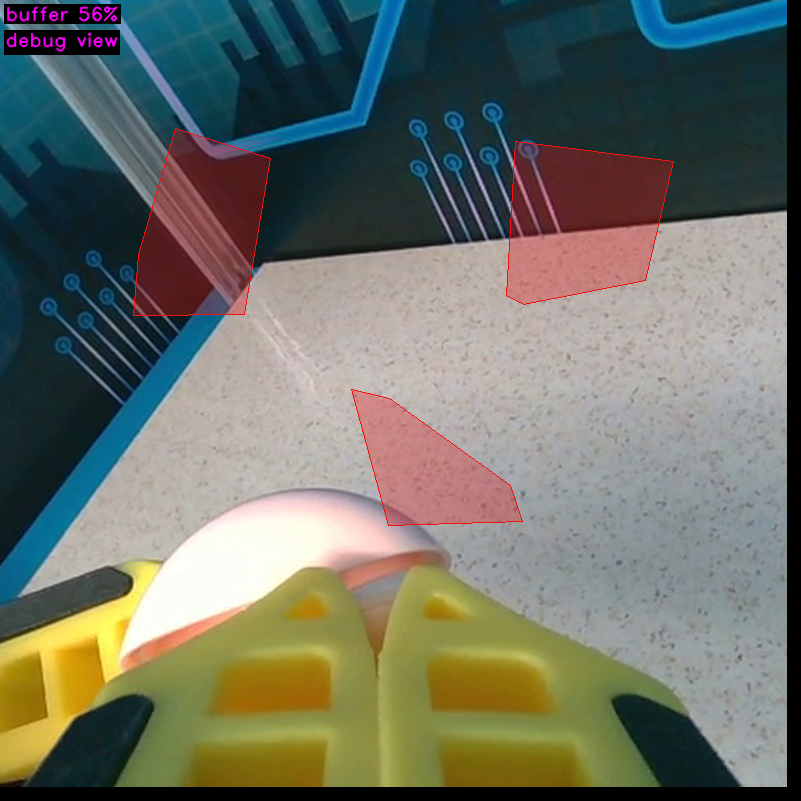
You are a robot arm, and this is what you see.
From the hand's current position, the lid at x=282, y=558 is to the left.
